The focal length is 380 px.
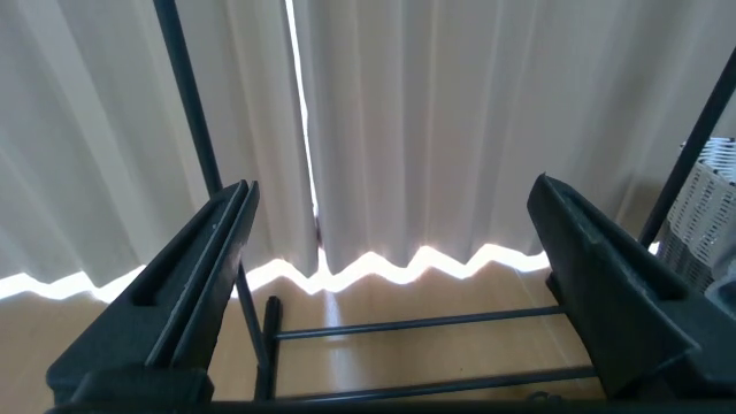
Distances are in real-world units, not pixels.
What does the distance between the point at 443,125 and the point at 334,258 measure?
44.9 centimetres

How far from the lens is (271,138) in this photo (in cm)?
83.6

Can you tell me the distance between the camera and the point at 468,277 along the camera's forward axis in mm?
1034

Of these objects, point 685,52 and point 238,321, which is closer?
point 685,52

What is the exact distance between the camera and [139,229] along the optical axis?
97.2 centimetres

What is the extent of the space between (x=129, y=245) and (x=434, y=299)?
0.833 metres

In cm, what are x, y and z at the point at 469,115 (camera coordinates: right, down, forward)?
(22.8, -19.1, 79.7)

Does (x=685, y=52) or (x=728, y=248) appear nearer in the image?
(x=728, y=248)

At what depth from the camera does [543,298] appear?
960 mm

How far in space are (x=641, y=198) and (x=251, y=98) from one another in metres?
0.997

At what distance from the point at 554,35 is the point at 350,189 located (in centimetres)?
53.5

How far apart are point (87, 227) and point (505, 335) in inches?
42.20

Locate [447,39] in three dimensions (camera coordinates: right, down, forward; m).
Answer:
(0.165, -0.320, 0.723)

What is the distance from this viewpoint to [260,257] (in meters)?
1.042

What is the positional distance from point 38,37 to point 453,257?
1026mm

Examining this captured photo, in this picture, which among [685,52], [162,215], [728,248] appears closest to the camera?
[728,248]

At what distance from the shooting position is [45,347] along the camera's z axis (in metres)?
0.925

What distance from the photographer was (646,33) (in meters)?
0.736

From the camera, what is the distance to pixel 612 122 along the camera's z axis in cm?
83.2

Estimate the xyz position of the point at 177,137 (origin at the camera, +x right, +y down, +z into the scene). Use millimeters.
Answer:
(-399, -147, 811)

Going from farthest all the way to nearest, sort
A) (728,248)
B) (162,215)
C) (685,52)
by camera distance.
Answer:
(162,215) > (685,52) > (728,248)

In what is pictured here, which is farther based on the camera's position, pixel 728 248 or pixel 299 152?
pixel 299 152

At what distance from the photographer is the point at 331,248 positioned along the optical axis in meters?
0.997
